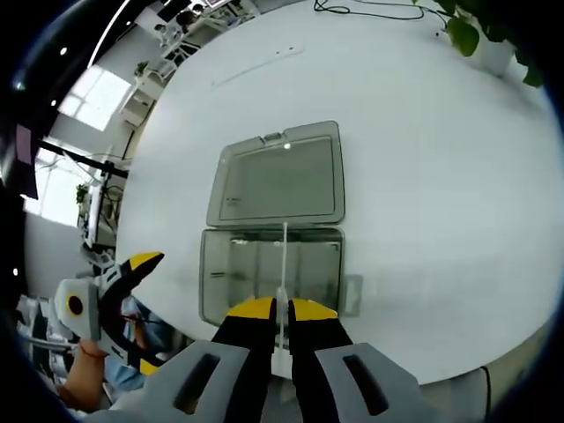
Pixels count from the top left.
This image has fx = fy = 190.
The point at (169, 194) or the point at (186, 332), which one's closer?
A) the point at (169, 194)
B) the point at (186, 332)
B)
The point at (289, 222) or the point at (159, 295), which one's closer?
A) the point at (159, 295)
B) the point at (289, 222)
B)
The point at (244, 74) or the point at (434, 204), which one's closer?
A) the point at (434, 204)
B) the point at (244, 74)
A)
